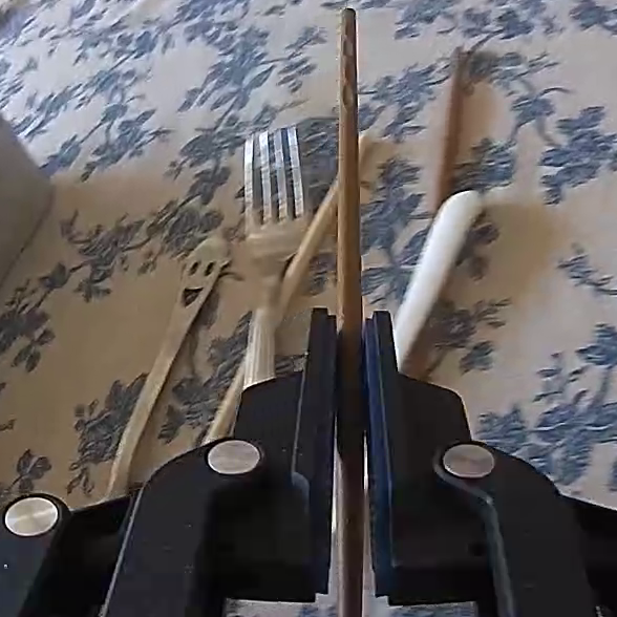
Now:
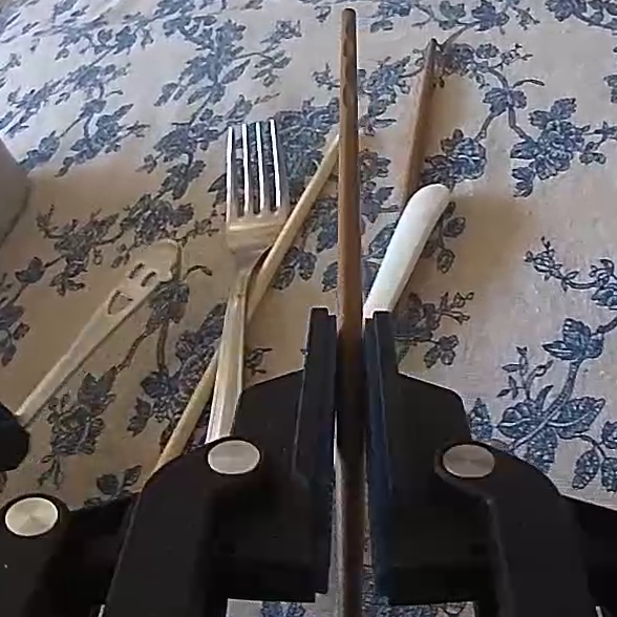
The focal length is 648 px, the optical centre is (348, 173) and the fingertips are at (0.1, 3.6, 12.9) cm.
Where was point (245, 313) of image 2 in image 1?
[273, 319]
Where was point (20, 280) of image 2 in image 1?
[44, 286]
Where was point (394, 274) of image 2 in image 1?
[429, 281]
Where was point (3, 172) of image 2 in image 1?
[25, 176]
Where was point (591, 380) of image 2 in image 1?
out of view
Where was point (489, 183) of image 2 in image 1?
[520, 190]
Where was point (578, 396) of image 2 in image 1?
[612, 400]
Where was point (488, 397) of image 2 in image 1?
[524, 402]
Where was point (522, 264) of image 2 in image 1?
[555, 271]
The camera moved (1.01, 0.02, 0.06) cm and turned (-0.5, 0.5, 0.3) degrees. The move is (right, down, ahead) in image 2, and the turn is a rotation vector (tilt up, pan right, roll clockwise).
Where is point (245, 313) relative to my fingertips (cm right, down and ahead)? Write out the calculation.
In image 1: (273, 319)
Lens distortion: too large to triangulate
Estimated depth: about 22.5 cm
Right of the camera: about -3.7 cm
Down from the camera: about 5.0 cm
From the fingertips = (right, down, depth) - fingertips = (-3.7, 5.0, 22.5) - (0.1, 3.6, 12.9) = (-3.8, 1.4, 9.6) cm
Would closing now pinch that exact spot? no
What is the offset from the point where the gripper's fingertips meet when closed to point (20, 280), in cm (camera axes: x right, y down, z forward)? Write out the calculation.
In image 1: (44, 286)
Lens distortion: too large to triangulate
Estimated depth: about 26.6 cm
Right of the camera: about -15.0 cm
Down from the camera: about 4.9 cm
From the fingertips = (right, down, depth) - fingertips = (-15.0, 4.9, 26.6) - (0.1, 3.6, 12.9) = (-15.1, 1.3, 13.7) cm
Would closing now pinch that exact spot? no
